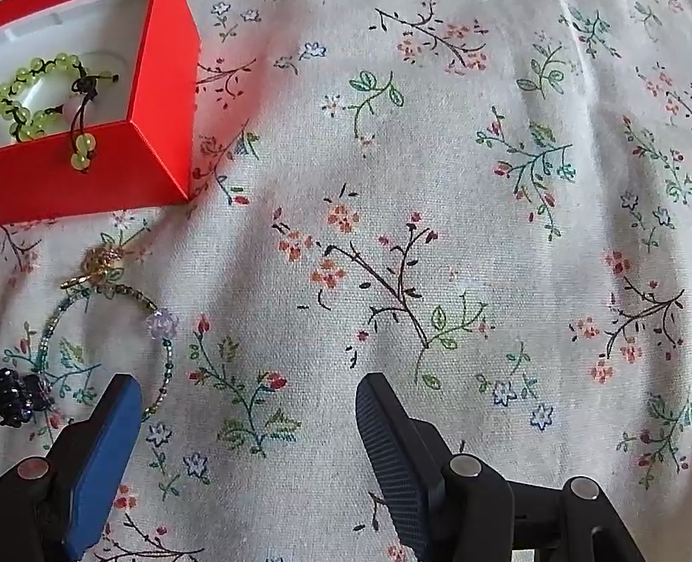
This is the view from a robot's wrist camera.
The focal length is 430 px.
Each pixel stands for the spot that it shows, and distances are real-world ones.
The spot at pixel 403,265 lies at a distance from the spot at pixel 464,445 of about 6.6 centimetres.
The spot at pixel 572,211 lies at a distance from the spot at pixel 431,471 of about 12.5 centimetres.
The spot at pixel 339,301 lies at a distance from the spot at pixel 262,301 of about 2.7 centimetres.
